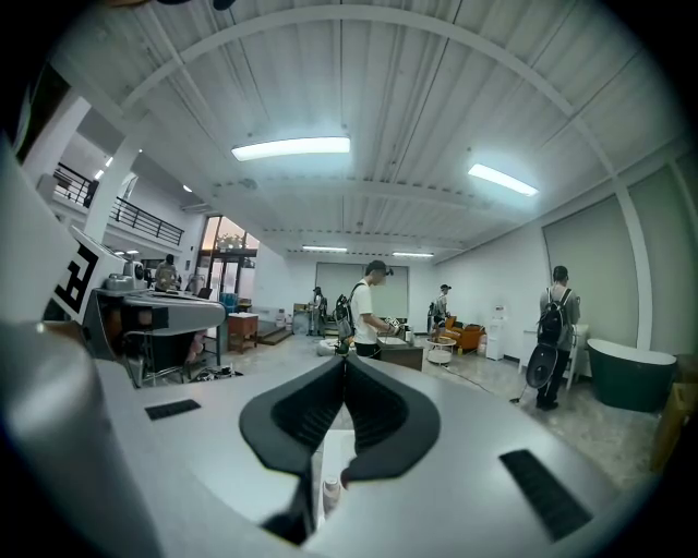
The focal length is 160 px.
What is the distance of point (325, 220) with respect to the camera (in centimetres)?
347.2

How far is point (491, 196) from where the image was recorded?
203.6cm

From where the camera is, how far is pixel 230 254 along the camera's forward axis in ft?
19.98

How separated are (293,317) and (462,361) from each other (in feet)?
15.68

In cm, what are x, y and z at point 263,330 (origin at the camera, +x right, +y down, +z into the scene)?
(-249.0, 158.0, 432.3)

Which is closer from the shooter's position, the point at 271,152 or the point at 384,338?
the point at 271,152

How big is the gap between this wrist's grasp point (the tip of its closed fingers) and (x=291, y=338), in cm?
498.8

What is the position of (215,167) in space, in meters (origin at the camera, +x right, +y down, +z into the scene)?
(-1.865, -1.516, 1.661)

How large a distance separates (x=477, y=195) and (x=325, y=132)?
7.927 feet

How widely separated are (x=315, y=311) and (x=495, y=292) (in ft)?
16.51

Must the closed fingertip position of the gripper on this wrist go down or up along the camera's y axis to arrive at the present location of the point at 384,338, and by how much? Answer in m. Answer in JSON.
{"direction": "down", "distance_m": 0.749}

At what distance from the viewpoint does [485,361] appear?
2620mm

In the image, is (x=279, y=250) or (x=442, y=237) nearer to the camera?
(x=442, y=237)

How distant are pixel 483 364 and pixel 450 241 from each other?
3.13 metres

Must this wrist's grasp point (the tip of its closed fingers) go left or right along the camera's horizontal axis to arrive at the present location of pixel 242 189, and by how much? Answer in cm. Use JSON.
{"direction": "left", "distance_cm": 165.2}

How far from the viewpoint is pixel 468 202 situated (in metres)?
2.16

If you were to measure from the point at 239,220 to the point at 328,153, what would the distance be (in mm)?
2537

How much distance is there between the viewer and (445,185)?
2.05 m

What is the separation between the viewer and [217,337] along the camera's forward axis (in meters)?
2.13

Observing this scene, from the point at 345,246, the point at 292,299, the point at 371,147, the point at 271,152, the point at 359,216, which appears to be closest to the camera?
the point at 271,152

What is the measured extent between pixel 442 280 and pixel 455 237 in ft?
6.11

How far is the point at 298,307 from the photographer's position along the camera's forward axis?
5406 millimetres

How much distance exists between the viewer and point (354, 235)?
4.14 meters

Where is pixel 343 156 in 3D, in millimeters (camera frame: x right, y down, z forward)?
(-80, -1444, 1731)

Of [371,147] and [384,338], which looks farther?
[384,338]

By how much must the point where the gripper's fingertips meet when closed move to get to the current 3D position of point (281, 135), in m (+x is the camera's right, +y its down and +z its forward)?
(-0.721, -1.567, 1.275)

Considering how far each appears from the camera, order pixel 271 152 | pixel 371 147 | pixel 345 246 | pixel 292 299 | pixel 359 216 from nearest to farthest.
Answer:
pixel 271 152
pixel 371 147
pixel 359 216
pixel 345 246
pixel 292 299
